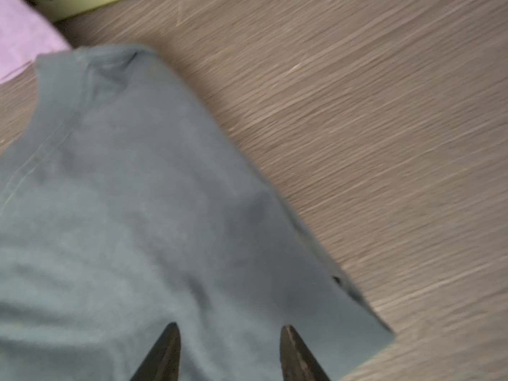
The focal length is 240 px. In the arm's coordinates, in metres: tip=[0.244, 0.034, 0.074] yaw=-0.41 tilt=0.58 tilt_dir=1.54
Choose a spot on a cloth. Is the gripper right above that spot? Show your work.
Cloth: pixel (127, 224)
Going straight down, the gripper lands at: (254, 290)
Offset right in the picture ≈ -0.085 m
Offset up in the picture ≈ 0.038 m
Picture right, in the arm's axes = (cos(yaw), sin(yaw)) = (cos(-0.41), sin(-0.41)) = (0.917, -0.399)
Picture up, in the arm's axes = (-sin(yaw), cos(yaw)) = (0.399, 0.917)
Move = offset right * picture right + offset up * picture up = -0.085 * (0.917, -0.399) + 0.038 * (0.399, 0.917) = (-0.063, 0.069) m
Target = tip + move = (0.244, 0.034) + (-0.063, 0.069) = (0.181, 0.103) m
Length of the move = sqrt((-0.063)^2 + 0.069^2) = 0.093 m
Lined up (within 0.02 m)? 0.093 >= 0.02, so no
